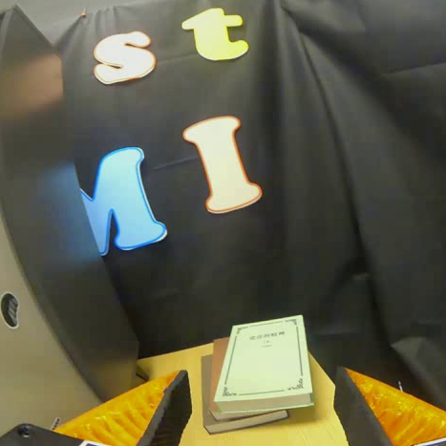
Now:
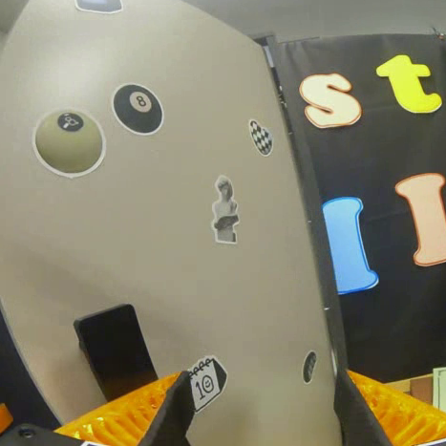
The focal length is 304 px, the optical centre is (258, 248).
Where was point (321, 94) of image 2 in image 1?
[115, 51]
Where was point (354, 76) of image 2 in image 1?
[157, 32]
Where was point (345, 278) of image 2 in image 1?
[127, 232]
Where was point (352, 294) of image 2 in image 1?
[140, 249]
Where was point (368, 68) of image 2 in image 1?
[174, 23]
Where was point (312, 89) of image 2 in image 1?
[107, 48]
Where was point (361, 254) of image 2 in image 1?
[145, 205]
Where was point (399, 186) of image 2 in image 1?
[187, 132]
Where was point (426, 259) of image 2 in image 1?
[219, 205]
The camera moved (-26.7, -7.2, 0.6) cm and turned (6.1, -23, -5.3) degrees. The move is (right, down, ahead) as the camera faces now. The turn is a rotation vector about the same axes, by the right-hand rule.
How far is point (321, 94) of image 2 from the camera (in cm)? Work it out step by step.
Match in image 1: (115, 51)
Lens distortion: too large to triangulate
Depth by eye ≈ 85.6 cm
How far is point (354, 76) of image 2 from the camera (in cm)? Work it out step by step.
Match in image 1: (157, 32)
Lens distortion: too large to triangulate
Depth by eye ≈ 84.6 cm
